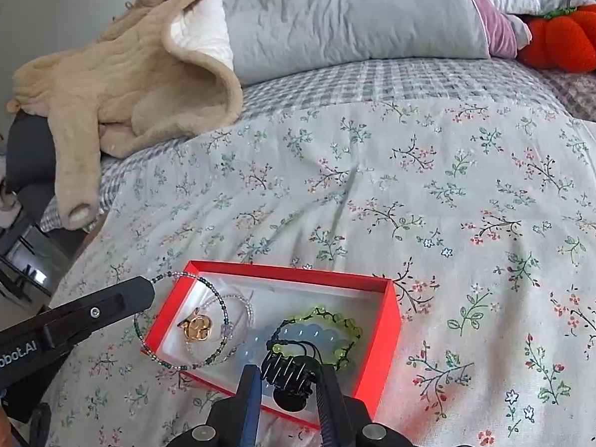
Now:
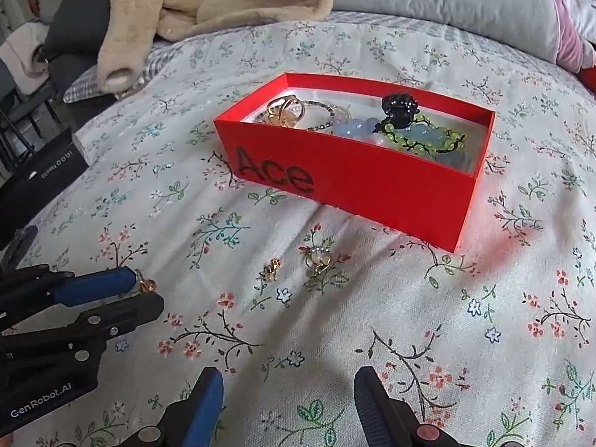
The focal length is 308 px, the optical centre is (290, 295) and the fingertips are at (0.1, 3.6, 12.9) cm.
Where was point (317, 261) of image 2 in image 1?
out of view
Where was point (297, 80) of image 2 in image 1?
[205, 266]
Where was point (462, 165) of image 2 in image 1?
[351, 378]
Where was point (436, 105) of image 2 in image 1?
[333, 281]
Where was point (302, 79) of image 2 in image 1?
[207, 266]
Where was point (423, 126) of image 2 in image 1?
[316, 324]
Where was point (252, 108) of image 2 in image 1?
[168, 323]
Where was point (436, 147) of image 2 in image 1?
[326, 358]
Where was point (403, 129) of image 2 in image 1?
[294, 337]
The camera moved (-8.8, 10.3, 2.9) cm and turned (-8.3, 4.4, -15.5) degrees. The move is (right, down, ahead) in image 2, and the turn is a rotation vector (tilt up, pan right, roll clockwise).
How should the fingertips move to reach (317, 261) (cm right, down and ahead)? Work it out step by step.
In image 1: out of view, so can't triangulate
Estimated depth ≈ 18.2 cm
Right of the camera = (x − centre x) × depth / focal length = (317 − 290) × 18.2 / 308 = 1.6 cm
Down from the camera = (y − centre y) × depth / focal length = (261 − 295) × 18.2 / 308 = -2.0 cm
From the fingertips = (right, down, depth) − fingertips = (1.6, -2.0, 18.2) − (0.1, 3.6, 12.9) = (1.5, -5.6, 5.3) cm
Would the fingertips close on that exact spot? no
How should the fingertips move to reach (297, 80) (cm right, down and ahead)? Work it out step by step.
In image 1: (205, 266)
Lens distortion: too large to triangulate
Estimated depth ≈ 22.0 cm
Right of the camera ≈ 0.6 cm
Down from the camera ≈ -18.8 cm
From the fingertips = (right, down, depth) − fingertips = (0.6, -18.8, 22.0) − (0.1, 3.6, 12.9) = (0.5, -22.4, 9.1) cm
Would the fingertips close on that exact spot? no
